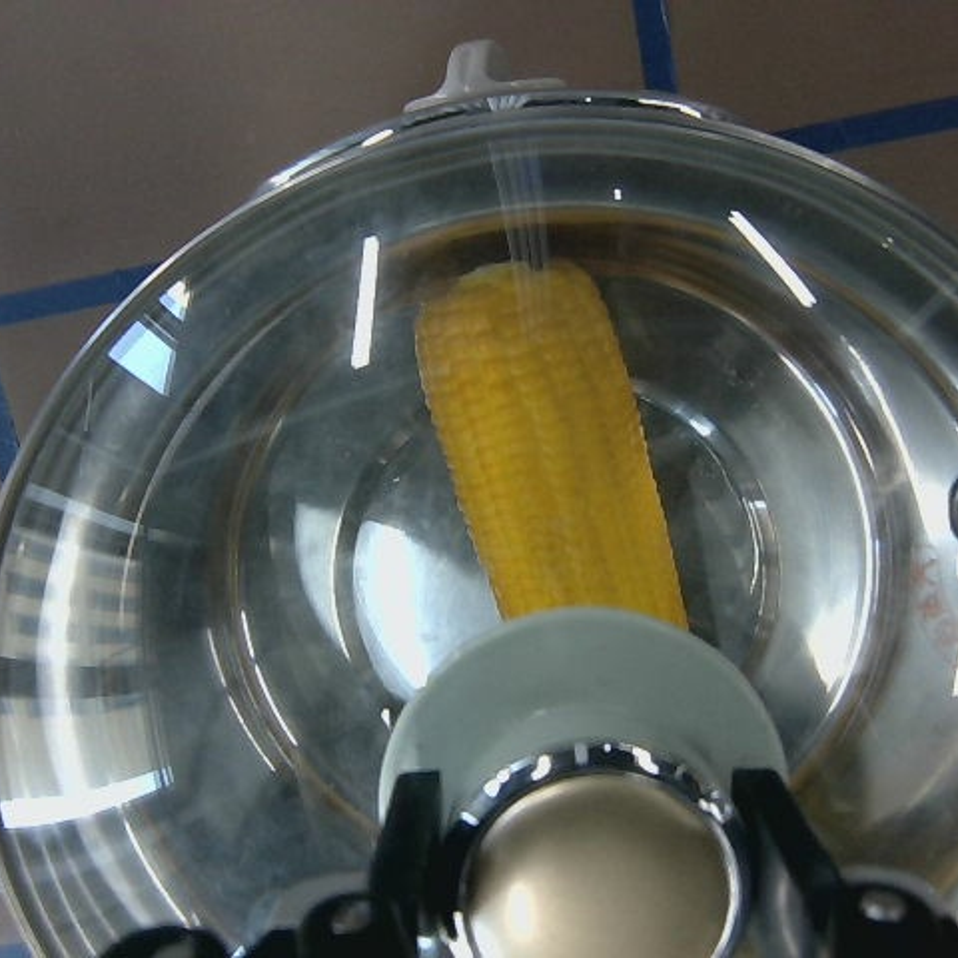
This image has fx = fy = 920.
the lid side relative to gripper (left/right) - Left
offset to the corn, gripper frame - Left: 0.8 cm, up: 7.2 cm and forward: 6.8 cm
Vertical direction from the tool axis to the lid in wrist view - Up
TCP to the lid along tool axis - 8.4 cm
